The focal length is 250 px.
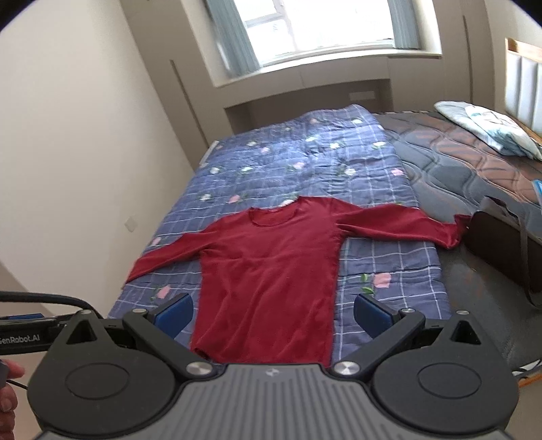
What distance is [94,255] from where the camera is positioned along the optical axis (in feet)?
4.224

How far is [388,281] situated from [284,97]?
6.959 ft

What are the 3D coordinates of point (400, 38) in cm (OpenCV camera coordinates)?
(110.0, -172.4, 147.1)

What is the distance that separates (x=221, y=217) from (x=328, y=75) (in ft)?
4.790

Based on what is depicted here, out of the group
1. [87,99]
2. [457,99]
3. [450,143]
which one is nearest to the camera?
[450,143]

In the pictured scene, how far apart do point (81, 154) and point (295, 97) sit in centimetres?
185.2

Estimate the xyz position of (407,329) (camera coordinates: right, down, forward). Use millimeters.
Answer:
(45, 32, 73)

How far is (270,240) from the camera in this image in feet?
2.365

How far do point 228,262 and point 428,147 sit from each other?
3.165ft

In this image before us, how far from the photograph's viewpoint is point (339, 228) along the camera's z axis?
2.131 ft

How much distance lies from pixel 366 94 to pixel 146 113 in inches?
78.96

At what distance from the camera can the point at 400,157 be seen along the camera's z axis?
2.977 ft

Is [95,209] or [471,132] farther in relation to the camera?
[95,209]

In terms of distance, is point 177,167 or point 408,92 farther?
point 177,167

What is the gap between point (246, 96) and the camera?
1.800m

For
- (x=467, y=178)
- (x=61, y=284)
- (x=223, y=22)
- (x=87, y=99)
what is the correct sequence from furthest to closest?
(x=223, y=22)
(x=87, y=99)
(x=61, y=284)
(x=467, y=178)

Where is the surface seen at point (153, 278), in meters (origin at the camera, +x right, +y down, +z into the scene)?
(-0.401, 0.141, 0.752)

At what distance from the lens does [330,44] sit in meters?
1.899

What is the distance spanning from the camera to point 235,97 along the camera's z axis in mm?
1817

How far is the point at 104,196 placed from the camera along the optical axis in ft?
4.543

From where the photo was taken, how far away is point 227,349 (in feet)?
1.587

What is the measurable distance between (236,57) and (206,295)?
7.213 ft

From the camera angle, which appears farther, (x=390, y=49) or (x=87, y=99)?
(x=390, y=49)
